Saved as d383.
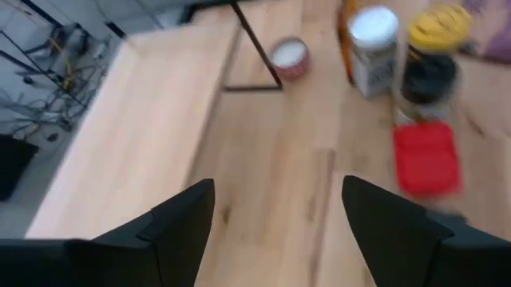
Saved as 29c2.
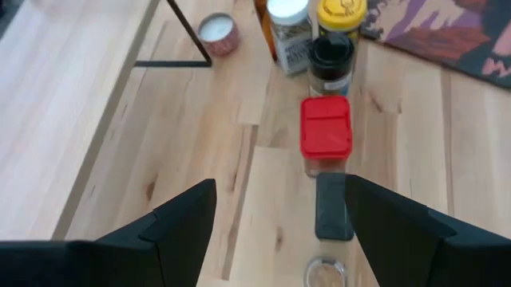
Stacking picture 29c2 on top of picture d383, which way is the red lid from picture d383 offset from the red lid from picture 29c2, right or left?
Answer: right
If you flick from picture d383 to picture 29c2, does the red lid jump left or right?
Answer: left
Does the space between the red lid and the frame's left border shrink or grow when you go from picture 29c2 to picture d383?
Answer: grow
